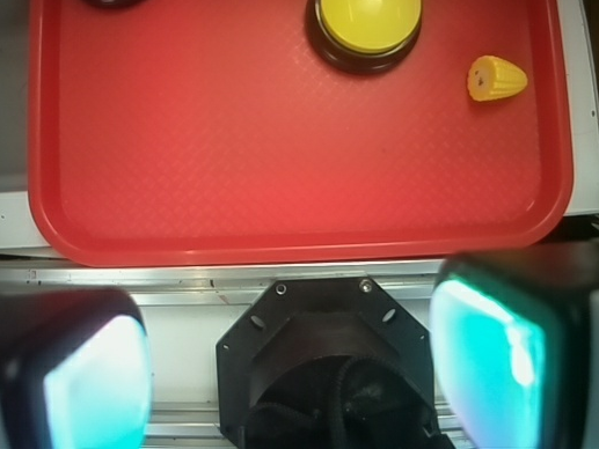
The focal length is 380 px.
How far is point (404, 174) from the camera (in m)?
0.291
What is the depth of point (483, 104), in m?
0.297
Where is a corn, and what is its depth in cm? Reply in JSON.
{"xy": [495, 79], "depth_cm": 27.1}
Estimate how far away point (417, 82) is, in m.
0.295
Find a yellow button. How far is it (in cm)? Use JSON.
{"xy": [369, 6], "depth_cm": 25.4}
